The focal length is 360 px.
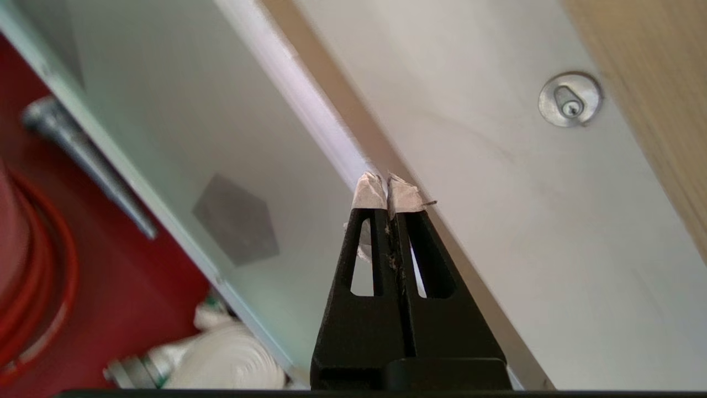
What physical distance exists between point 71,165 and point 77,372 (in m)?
0.369

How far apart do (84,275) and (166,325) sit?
0.575ft

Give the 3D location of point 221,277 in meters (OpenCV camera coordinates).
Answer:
(-0.240, 0.132, 0.641)

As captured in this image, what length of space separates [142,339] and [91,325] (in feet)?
0.289

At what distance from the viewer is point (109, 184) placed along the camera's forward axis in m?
0.630

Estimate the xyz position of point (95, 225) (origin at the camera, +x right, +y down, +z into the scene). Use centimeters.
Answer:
(-48.8, 4.0, 66.4)

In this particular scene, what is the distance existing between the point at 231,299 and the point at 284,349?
5.39 inches

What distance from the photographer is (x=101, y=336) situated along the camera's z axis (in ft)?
2.101

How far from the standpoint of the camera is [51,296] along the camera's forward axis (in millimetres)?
561

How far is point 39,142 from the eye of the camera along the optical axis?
0.636 m

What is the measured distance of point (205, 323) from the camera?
0.699 m

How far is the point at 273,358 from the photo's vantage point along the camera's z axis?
2.278 feet

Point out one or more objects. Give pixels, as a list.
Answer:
- hexagonal sticker [235, 219]

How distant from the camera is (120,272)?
2.227ft

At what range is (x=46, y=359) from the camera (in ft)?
1.931
